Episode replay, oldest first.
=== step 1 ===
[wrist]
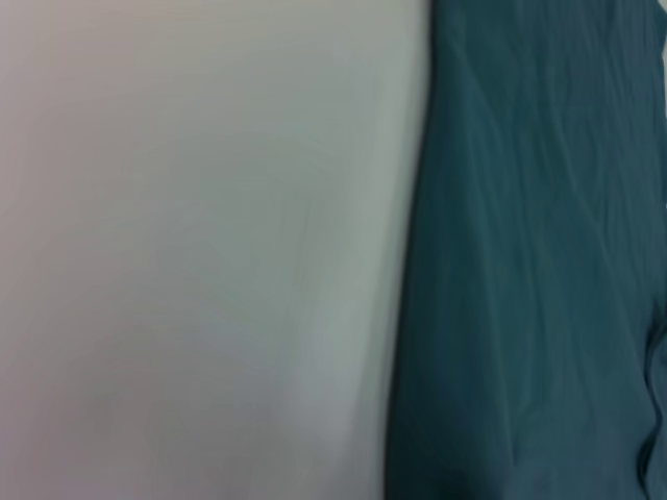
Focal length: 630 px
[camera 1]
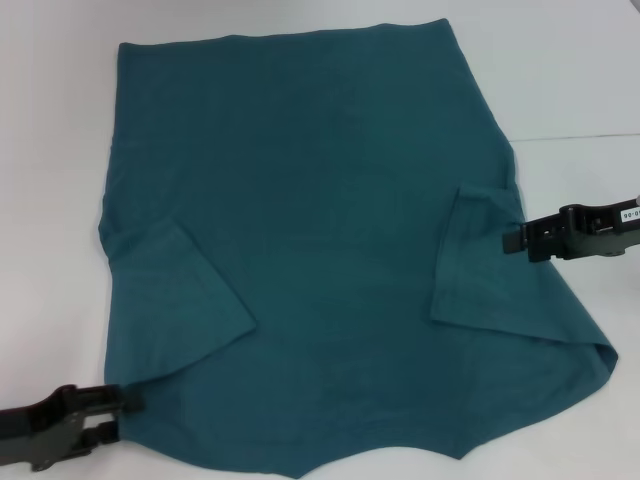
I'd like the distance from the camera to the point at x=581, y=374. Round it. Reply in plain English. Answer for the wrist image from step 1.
It's about 0.35 m away.

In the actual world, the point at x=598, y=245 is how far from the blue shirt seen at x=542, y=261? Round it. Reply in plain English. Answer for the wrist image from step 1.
Looks like 0.09 m.

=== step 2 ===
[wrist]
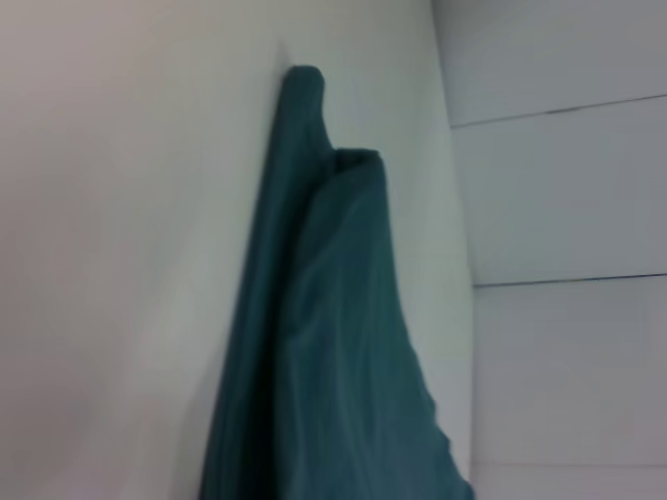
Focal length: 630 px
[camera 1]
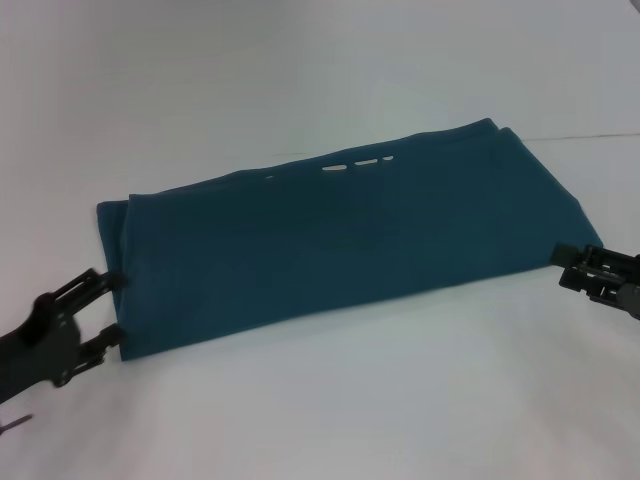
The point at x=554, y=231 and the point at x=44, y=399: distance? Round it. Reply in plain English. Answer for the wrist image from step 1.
Roughly 0.29 m in a straight line.

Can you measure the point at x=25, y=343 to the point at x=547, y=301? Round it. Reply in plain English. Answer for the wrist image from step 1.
Roughly 0.27 m in a straight line.

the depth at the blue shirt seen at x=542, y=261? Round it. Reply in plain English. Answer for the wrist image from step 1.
The depth is 0.32 m.

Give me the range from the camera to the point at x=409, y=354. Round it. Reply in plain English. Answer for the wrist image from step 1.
Approximately 0.20 m.

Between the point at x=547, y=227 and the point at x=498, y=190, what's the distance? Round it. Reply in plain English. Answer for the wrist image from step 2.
Best guess: 0.12 m.

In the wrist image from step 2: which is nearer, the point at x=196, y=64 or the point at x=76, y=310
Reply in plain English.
Pretty sure it's the point at x=76, y=310.

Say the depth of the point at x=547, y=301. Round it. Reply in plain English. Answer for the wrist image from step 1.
Looks like 0.32 m.

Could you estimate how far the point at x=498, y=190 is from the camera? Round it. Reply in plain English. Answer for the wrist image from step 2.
1.09 m or so.

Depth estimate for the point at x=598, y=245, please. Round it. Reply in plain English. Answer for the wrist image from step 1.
About 0.39 m.

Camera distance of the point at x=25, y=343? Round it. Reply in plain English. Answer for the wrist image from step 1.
Close to 0.10 m.

